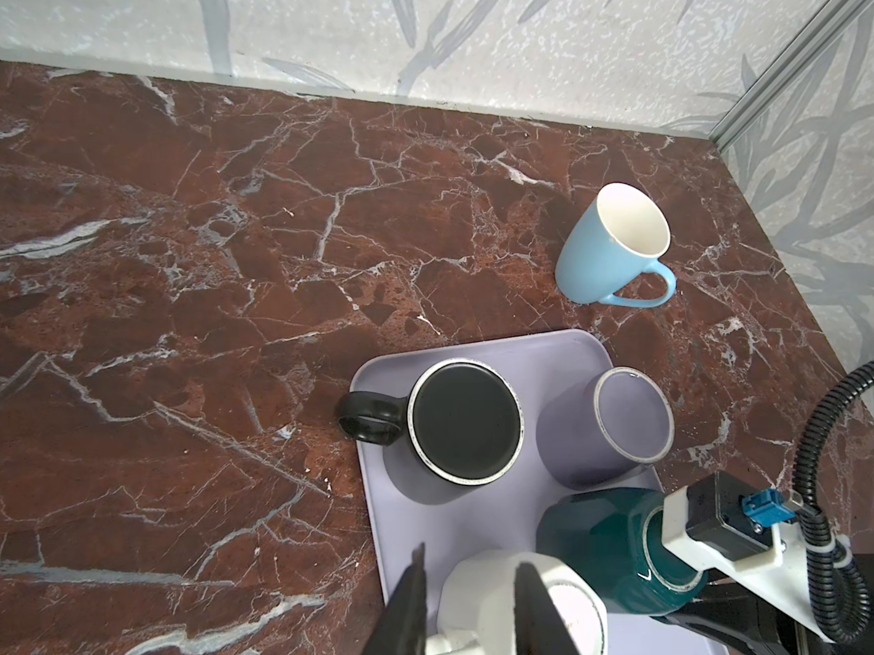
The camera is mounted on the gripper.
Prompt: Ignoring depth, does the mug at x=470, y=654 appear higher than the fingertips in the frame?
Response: No.

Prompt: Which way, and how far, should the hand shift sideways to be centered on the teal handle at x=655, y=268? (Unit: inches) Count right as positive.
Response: +7.0

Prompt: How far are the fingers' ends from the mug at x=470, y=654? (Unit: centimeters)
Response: 17.1

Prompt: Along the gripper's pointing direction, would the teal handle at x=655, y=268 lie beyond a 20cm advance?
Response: Yes.

